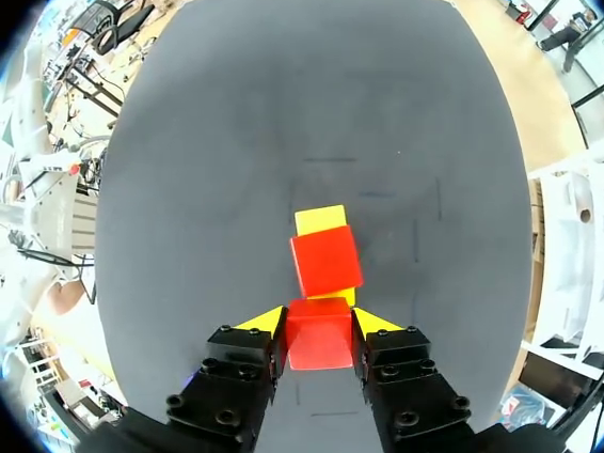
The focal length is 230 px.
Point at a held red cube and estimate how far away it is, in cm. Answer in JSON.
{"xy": [319, 341], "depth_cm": 9.4}
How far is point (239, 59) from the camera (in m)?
0.238
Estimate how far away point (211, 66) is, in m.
0.236
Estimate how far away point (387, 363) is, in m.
0.067
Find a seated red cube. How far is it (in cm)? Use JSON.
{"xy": [323, 260], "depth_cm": 10.6}
